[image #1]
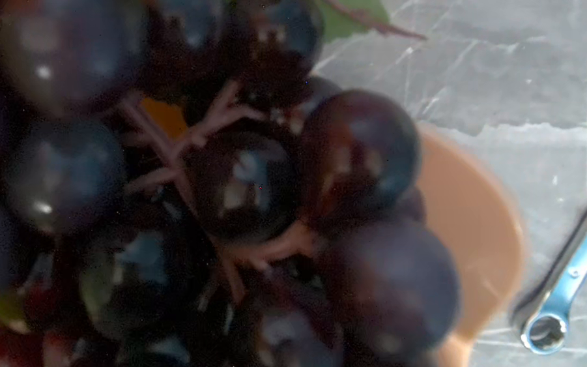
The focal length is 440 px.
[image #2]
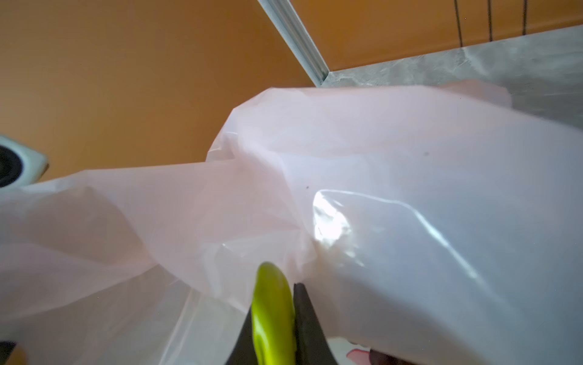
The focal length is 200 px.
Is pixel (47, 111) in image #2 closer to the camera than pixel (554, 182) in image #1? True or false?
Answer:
false
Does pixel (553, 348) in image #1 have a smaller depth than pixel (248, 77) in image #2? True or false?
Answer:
true
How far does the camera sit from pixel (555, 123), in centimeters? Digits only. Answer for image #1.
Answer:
15.6
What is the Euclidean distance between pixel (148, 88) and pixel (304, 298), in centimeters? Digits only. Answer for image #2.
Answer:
49.9
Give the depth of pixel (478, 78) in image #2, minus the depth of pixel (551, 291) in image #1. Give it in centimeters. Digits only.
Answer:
11.2
